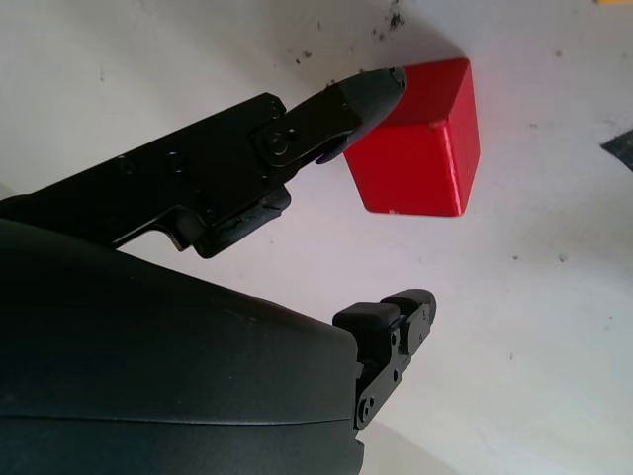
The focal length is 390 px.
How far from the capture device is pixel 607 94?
0.149 meters

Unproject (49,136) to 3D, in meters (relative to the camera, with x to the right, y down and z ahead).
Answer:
(-0.269, -0.100, 0.376)

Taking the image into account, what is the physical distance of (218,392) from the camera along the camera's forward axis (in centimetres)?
6.3

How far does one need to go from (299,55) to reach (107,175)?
0.489 feet

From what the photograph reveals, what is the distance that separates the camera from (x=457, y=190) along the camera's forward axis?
146 mm

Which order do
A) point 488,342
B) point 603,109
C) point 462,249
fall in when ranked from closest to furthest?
point 603,109, point 462,249, point 488,342

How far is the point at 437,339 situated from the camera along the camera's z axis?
13.58 inches

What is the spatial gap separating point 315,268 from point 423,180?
0.676 ft

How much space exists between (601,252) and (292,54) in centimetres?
19.3

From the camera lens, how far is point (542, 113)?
0.541 ft

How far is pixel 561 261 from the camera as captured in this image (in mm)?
222

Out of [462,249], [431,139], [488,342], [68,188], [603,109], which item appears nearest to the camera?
[68,188]

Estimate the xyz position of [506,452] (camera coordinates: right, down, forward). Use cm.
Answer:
(22.0, 25.8, 46.4)

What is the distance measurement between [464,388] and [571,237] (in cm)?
23.6

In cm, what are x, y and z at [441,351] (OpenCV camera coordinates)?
(10.7, 10.4, 35.6)

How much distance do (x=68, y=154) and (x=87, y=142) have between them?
52 millimetres

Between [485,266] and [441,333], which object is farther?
[441,333]

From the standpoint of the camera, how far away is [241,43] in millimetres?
203

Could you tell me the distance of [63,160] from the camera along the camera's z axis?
0.403 metres

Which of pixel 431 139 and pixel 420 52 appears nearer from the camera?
pixel 431 139

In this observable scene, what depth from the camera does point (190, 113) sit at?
10.32 inches

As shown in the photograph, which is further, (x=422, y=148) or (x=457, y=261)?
(x=457, y=261)

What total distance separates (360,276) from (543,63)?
20.6cm
